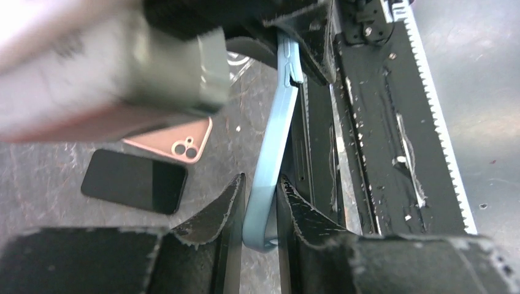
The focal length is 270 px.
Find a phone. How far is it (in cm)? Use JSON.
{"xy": [138, 182], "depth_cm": 37.7}
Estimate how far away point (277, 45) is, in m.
0.132
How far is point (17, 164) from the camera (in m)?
0.395
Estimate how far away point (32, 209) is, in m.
0.379
